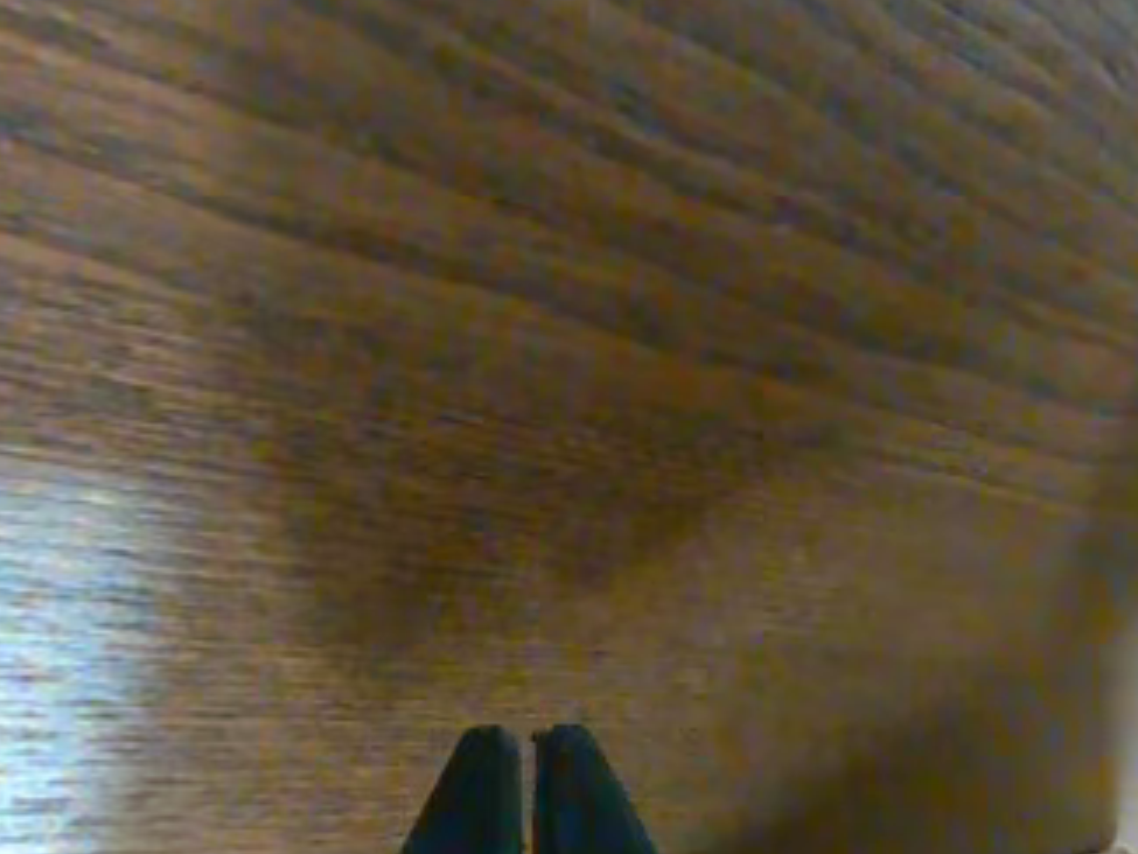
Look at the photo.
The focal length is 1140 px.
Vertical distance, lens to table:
7.6 cm
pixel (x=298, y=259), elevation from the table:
0.0 cm
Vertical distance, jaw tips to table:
2.0 cm
